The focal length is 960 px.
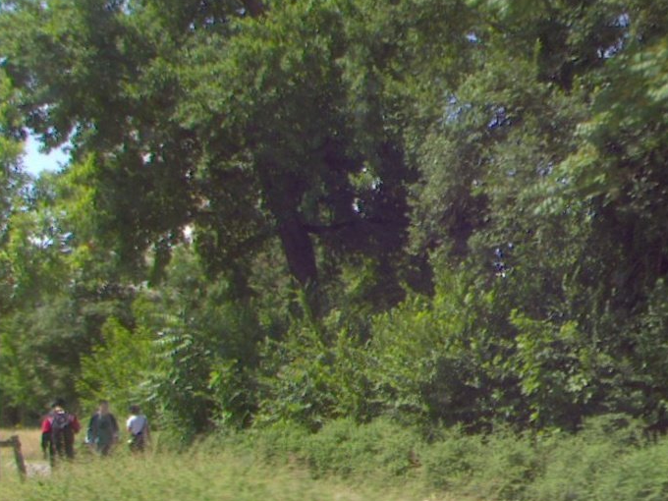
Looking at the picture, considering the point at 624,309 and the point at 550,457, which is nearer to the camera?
the point at 550,457

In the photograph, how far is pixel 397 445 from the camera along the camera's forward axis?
52.5ft

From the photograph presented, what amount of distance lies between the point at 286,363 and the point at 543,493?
334 inches

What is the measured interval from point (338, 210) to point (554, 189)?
1698 centimetres

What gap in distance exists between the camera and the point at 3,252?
13.5m

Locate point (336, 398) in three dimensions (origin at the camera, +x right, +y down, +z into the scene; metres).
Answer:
(0.06, 2.73, 18.88)

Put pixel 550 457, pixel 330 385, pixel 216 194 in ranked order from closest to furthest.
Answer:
pixel 550 457, pixel 330 385, pixel 216 194

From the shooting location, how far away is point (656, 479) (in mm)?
10672

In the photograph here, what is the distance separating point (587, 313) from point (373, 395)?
15.7 feet

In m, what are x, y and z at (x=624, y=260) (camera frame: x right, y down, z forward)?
(5.02, 0.10, 16.39)

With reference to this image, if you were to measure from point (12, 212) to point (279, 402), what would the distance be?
24.6 feet

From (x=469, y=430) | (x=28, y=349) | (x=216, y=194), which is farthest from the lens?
(x=28, y=349)

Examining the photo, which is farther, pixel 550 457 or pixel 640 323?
pixel 640 323

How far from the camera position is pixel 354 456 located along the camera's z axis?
16.7 metres

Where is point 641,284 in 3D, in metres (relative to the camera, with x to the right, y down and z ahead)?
(5.04, 0.46, 15.41)

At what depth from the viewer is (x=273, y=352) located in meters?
21.6

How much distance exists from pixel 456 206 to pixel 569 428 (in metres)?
4.24

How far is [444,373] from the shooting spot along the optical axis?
51.9 feet

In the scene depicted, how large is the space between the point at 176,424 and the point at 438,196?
11.2m

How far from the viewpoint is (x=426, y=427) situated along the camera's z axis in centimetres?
1626

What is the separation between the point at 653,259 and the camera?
15451 mm

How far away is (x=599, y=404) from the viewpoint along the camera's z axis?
47.4 ft

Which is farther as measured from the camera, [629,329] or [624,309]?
[624,309]
